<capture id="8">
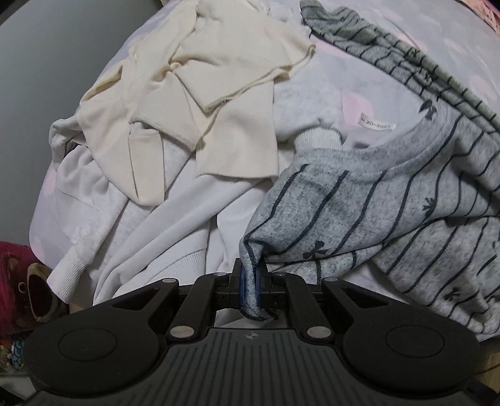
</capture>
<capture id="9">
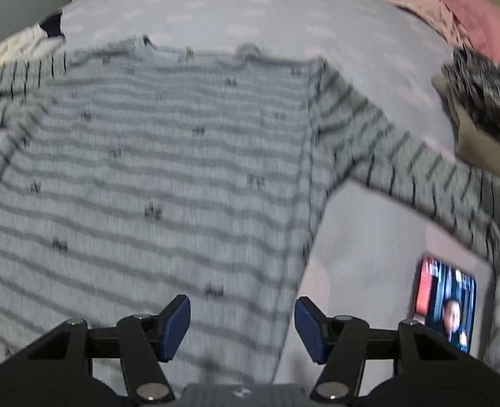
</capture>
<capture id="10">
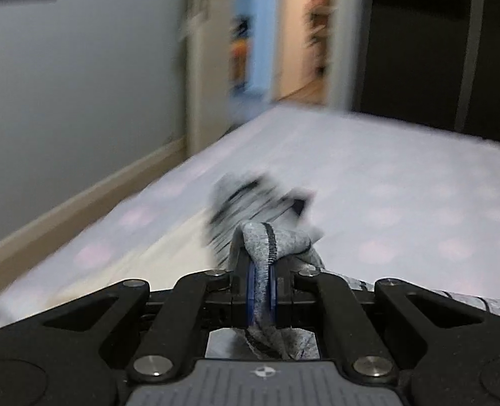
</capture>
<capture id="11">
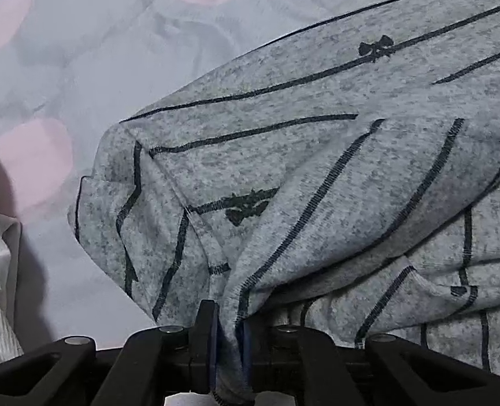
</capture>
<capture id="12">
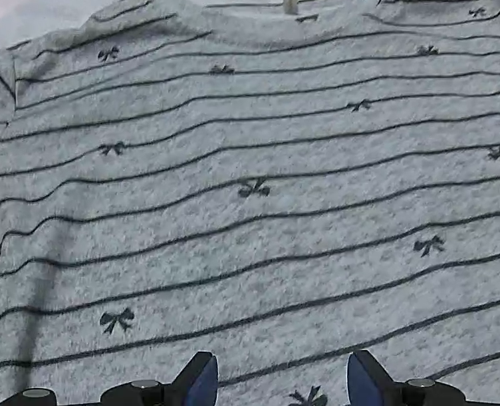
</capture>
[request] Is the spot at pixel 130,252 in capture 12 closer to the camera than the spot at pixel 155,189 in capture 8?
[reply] no
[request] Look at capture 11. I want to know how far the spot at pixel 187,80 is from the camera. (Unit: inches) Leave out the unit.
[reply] 8.2
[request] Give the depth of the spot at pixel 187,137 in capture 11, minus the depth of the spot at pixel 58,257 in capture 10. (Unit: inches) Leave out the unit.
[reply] -16.5
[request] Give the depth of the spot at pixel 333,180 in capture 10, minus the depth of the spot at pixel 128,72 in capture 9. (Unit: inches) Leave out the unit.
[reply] 20.2
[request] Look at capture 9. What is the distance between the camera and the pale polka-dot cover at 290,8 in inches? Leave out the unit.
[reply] 27.2
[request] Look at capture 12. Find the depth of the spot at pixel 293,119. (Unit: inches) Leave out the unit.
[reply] 11.7
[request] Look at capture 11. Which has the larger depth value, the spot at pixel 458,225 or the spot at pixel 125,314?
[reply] spot at pixel 125,314
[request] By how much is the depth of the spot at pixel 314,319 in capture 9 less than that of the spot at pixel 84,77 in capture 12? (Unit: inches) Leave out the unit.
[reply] 9.2
